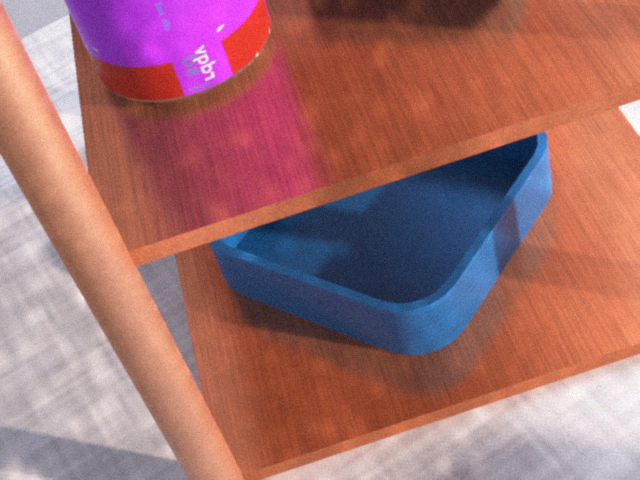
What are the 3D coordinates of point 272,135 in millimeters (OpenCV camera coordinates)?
(-17, -38, 404)

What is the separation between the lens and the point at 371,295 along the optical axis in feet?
1.744

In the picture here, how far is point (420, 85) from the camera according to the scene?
40.5 centimetres

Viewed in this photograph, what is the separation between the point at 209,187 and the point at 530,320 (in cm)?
18.5

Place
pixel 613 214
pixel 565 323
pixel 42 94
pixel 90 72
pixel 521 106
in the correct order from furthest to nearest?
pixel 613 214 → pixel 565 323 → pixel 90 72 → pixel 521 106 → pixel 42 94

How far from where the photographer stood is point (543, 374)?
0.482 m

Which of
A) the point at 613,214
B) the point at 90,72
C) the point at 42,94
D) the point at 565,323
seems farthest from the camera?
the point at 613,214

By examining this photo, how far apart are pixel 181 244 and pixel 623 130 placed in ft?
0.950

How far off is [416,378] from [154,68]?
18.4cm

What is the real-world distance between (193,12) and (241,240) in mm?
195

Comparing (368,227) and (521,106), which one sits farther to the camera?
(368,227)

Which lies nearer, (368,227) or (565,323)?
(565,323)

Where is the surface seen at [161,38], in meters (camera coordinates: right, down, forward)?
(-0.058, -0.074, 0.405)

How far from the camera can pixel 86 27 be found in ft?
1.356

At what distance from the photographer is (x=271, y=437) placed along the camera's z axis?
0.491 m

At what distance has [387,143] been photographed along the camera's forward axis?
387mm

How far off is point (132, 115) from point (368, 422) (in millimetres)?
169

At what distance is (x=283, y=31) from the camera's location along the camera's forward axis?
44.9 centimetres

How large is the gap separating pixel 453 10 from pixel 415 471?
7.64 inches

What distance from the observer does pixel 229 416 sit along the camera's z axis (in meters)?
0.504

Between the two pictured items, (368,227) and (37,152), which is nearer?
(37,152)

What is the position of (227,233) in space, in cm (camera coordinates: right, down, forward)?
(-3.2, -0.2, 38.3)

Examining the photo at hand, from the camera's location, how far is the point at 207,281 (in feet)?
1.861
